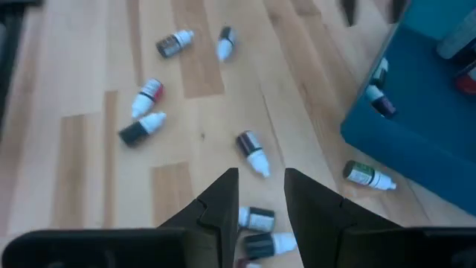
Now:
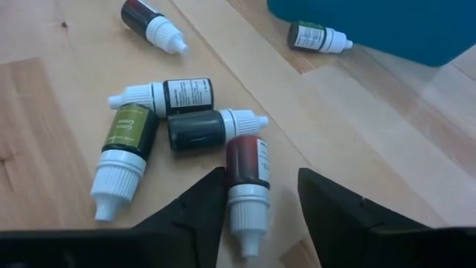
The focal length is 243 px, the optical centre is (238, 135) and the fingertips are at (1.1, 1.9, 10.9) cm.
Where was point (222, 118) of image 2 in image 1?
[274, 241]
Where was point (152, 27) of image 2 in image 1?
[252, 157]
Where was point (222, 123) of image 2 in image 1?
[274, 243]
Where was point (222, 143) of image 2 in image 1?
[272, 252]
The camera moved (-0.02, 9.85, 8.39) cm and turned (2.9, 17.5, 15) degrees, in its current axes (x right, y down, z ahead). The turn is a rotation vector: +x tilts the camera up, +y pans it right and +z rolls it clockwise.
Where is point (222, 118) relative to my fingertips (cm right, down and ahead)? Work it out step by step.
In image 1: (274, 241)
Lens distortion: small
With the camera's turn undone = (274, 241) rotated by (-2.9, -17.5, -15) degrees = (228, 251)
Disparity in y = 251 - 118 = 133 px
Pixels from centre = 251 - 135 = 116 px
Depth = (focal length × move down - pixels from centre × move ahead) / disparity = (243 × 9.85 - 116 × 8.39) / 133 = (2393.55 - 973.24) / 133 = 1420.31 / 133 = 10.7 cm
Right of the camera = (x - centre x) × depth / focal length = (222 - 238) × 10.7 / 243 = -0.7 cm
Down from the camera = (y - centre y) × depth / focal length = (118 - 135) × 10.7 / 243 = -0.7 cm
From the fingertips = (right, down, depth) - fingertips = (-0.7, -0.7, 10.7) - (1.1, 1.9, 10.9) = (-1.8, -2.6, -0.2) cm
Is that point where the fingertips would close? no
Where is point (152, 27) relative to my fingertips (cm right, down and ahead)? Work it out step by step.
In image 1: (252, 157)
Lens distortion: small
With the camera's turn undone = (252, 157) rotated by (-2.9, -17.5, -15) degrees = (184, 176)
Disparity in y = 176 - 27 = 149 px
Pixels from centre = 176 - 135 = 41 px
Depth = (focal length × move down - pixels from centre × move ahead) / disparity = (243 × 9.85 - 41 × 8.39) / 149 = (2393.55 - 343.99) / 149 = 2049.56 / 149 = 13.8 cm
Right of the camera = (x - centre x) × depth / focal length = (152 - 238) × 13.8 / 243 = -4.9 cm
Down from the camera = (y - centre y) × depth / focal length = (27 - 135) × 13.8 / 243 = -6.1 cm
From the fingertips = (right, down, depth) - fingertips = (-4.9, -6.1, 13.8) - (1.1, 1.9, 10.9) = (-6.0, -8.0, 2.9) cm
Is that point where the fingertips would close? no
